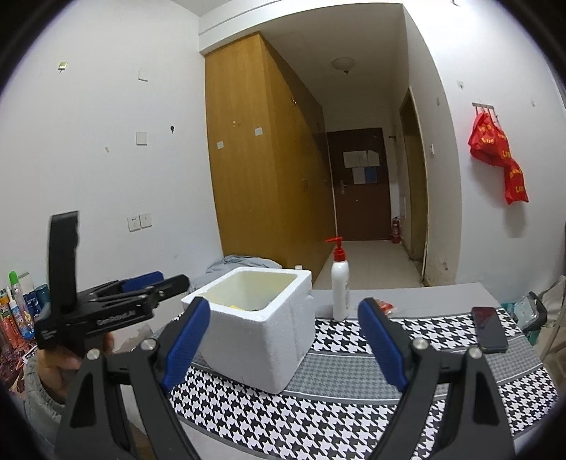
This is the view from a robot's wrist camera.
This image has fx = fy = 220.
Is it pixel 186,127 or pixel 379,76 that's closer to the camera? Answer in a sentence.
In this photo, of pixel 186,127 and pixel 379,76, the one closer to the camera is pixel 186,127.

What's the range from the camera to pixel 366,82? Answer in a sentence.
Relative to the camera, pixel 366,82 sits at a depth of 2.41 metres.

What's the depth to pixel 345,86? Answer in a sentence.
The camera sees pixel 345,86 at a depth of 2.60 metres.

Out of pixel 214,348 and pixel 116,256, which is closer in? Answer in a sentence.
In the depth comparison of pixel 214,348 and pixel 116,256, the closer one is pixel 214,348.

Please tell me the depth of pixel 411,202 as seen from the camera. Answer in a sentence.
Pixel 411,202 has a depth from the camera of 2.46 metres.

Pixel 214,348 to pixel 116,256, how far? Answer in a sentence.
The direct distance between pixel 214,348 and pixel 116,256 works out to 1.02 metres.

